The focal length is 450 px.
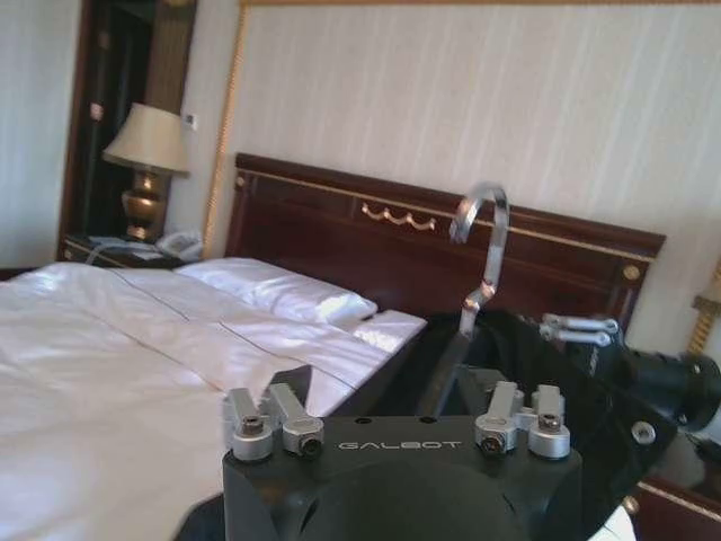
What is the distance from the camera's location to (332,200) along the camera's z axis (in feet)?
6.855

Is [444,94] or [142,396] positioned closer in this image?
[142,396]

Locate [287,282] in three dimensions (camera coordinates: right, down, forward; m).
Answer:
(-0.330, 0.026, 1.946)

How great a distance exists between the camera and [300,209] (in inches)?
86.11

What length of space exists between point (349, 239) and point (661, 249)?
1226mm

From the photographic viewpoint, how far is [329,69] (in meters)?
2.135

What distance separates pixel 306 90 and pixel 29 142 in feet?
7.243

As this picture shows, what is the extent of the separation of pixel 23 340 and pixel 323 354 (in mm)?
722

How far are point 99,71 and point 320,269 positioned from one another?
8.061 feet

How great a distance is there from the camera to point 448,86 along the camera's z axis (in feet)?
6.123

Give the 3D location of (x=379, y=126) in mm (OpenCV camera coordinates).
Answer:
(73, -685, 2026)

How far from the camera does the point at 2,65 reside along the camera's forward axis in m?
2.822

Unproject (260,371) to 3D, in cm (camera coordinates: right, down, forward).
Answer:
(-24.4, 22.7, 105.8)

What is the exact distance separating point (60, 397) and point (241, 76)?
203.7 cm

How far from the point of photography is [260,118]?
7.708ft

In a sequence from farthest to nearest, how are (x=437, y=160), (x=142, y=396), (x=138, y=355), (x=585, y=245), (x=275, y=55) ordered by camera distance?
(x=275, y=55) > (x=437, y=160) > (x=585, y=245) > (x=138, y=355) > (x=142, y=396)

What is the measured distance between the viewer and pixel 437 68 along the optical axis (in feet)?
6.189

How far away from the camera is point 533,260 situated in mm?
1679

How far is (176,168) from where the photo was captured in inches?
94.10

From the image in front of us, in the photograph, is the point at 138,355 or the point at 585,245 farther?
the point at 585,245

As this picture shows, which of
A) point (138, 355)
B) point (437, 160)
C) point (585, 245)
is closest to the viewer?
point (138, 355)

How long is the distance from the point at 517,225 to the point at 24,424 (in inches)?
61.77

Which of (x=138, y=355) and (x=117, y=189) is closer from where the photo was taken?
(x=138, y=355)
